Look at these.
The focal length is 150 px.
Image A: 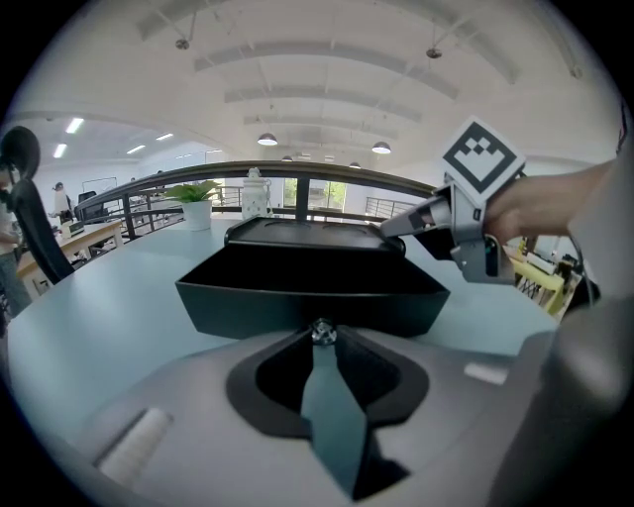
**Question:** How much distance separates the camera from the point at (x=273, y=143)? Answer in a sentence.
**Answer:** The distance from the camera to the point at (x=273, y=143) comes out to 338.0 centimeters.

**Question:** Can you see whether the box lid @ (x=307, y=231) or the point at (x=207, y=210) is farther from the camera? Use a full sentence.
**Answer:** Of the box lid @ (x=307, y=231) and the point at (x=207, y=210), the more distant from the viewpoint is the point at (x=207, y=210).

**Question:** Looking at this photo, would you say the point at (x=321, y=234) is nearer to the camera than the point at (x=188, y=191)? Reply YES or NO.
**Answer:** YES

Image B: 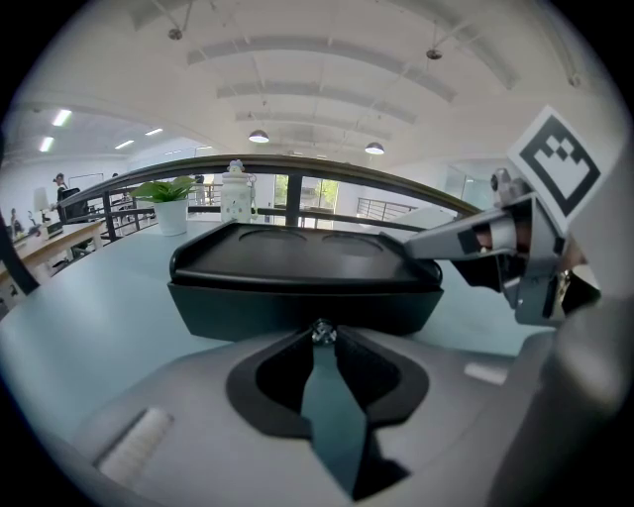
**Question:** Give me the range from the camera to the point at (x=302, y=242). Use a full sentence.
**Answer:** The point at (x=302, y=242) appears at a camera distance of 16.9 centimeters.

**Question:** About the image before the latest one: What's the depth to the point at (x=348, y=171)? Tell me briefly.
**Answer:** The point at (x=348, y=171) sits 66.1 centimeters from the camera.

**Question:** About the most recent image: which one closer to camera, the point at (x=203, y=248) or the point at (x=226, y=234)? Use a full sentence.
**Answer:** When the point at (x=203, y=248) and the point at (x=226, y=234) are compared by distance to the camera, the closer is the point at (x=203, y=248).

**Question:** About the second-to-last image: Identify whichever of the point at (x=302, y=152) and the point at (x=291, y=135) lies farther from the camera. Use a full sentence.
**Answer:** Comparing the point at (x=291, y=135) and the point at (x=302, y=152), the more distant object is the point at (x=302, y=152).

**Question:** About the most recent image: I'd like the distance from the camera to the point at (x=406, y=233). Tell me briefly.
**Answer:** The scene depth at the point at (x=406, y=233) is 76.1 centimeters.

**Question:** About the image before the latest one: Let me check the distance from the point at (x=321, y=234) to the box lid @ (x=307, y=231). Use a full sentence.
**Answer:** A straight line from the point at (x=321, y=234) to the box lid @ (x=307, y=231) would be 2.3 centimeters long.

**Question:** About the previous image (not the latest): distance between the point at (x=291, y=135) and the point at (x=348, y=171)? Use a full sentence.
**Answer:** A straight line from the point at (x=291, y=135) to the point at (x=348, y=171) would be 583.6 centimeters long.

